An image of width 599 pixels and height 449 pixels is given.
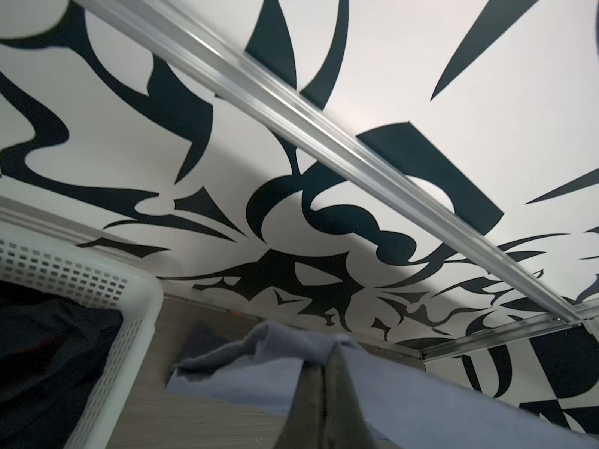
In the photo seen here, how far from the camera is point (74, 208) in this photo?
36.7cm

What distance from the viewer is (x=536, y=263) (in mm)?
436

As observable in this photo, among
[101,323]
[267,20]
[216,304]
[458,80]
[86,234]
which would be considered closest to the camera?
[267,20]

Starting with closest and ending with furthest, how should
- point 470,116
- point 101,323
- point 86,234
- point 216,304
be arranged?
point 470,116
point 101,323
point 86,234
point 216,304

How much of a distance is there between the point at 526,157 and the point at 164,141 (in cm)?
41.7

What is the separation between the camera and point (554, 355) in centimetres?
58.5

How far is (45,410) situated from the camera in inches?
11.84

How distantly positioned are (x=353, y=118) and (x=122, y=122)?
237 mm

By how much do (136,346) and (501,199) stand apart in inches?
20.07

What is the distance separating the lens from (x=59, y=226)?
394mm

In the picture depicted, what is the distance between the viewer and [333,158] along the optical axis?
267 mm

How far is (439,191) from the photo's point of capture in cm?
31.8

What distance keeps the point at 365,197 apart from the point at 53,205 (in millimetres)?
420

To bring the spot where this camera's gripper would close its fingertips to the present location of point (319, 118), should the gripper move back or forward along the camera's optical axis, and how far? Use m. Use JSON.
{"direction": "forward", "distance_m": 0.147}

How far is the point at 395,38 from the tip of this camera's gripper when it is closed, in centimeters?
22.8

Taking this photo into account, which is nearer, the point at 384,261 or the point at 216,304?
the point at 384,261

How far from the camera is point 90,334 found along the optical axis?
1.145 ft

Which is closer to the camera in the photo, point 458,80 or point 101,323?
point 458,80

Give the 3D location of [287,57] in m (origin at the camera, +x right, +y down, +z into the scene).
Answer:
(-0.009, -0.134, 0.213)

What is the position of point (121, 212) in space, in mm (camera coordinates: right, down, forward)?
(-245, -17, 371)

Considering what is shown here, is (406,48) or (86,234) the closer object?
(406,48)

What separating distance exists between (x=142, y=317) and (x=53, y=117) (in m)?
0.236

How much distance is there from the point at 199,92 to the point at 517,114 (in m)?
0.318

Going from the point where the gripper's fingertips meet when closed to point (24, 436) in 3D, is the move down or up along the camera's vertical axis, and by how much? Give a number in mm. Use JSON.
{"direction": "down", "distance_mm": 153}

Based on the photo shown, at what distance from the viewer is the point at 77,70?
235 millimetres

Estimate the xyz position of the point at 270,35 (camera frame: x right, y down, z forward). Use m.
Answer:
(-0.023, -0.144, 0.202)

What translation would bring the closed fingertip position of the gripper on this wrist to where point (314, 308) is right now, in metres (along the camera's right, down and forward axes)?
(0.033, 0.136, 0.499)
